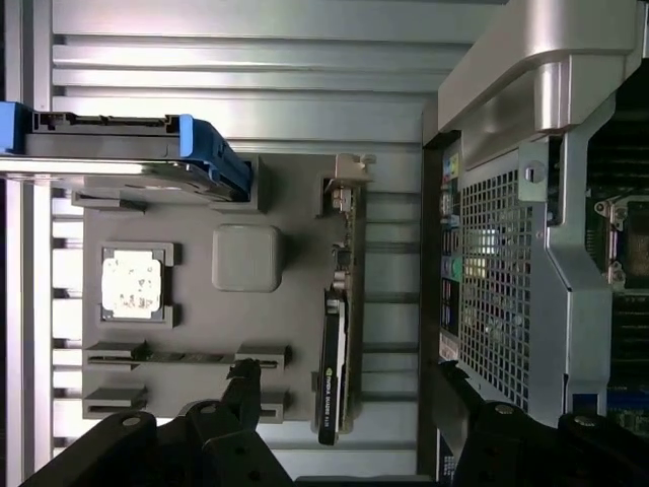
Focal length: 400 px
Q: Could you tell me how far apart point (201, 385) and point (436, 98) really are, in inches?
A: around 10.8 in
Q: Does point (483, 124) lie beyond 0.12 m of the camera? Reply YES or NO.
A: YES
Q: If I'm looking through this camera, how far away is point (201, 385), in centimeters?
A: around 31.2 cm
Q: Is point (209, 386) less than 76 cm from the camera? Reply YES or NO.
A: YES
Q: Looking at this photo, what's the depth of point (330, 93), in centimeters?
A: around 31.6 cm
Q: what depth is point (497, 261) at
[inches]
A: around 8.3 in
